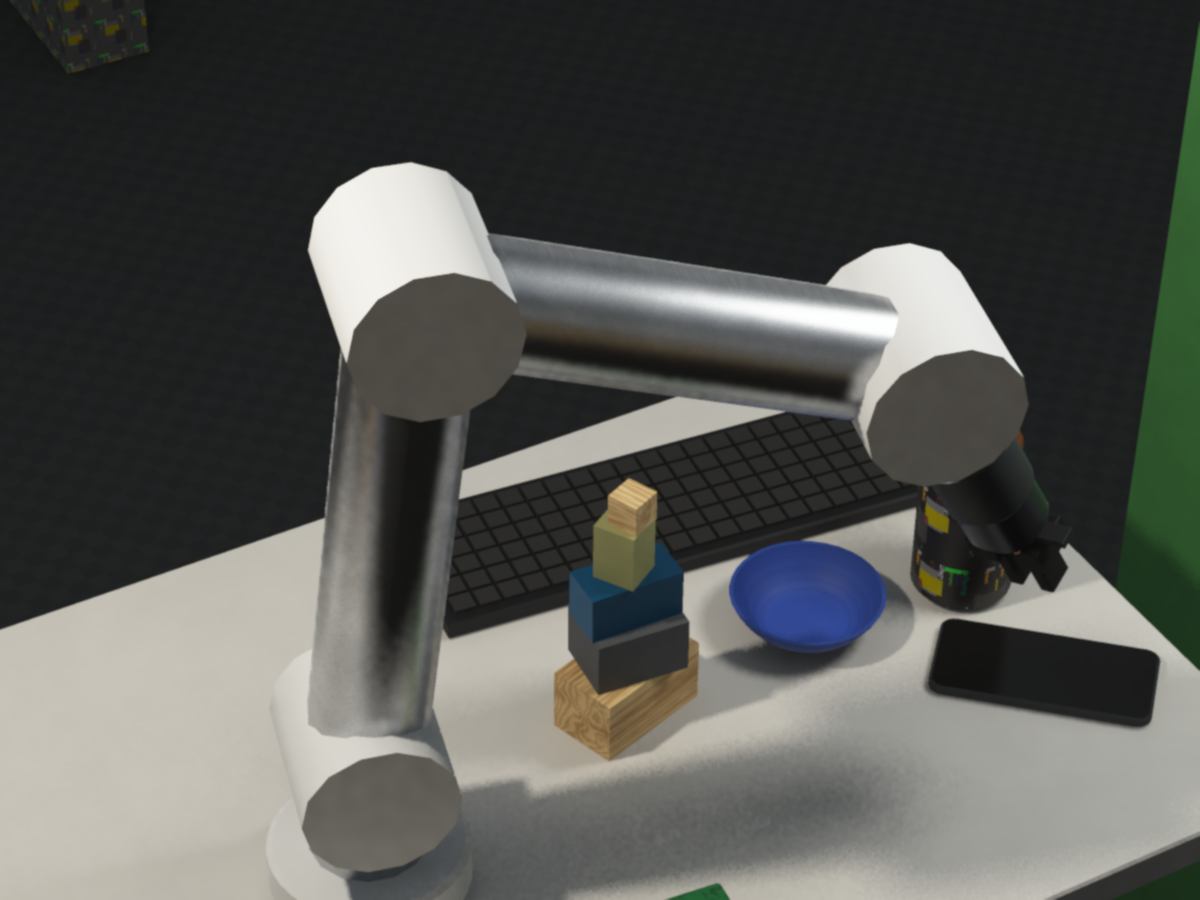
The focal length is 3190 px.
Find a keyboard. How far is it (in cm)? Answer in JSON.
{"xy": [698, 510], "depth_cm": 237.2}
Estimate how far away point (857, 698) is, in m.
2.237
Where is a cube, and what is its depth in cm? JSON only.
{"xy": [632, 507], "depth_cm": 209.0}
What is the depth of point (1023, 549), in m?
2.041
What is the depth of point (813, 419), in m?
2.453
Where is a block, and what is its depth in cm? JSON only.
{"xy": [623, 605], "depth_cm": 213.5}
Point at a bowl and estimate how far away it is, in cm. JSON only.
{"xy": [807, 595], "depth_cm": 231.5}
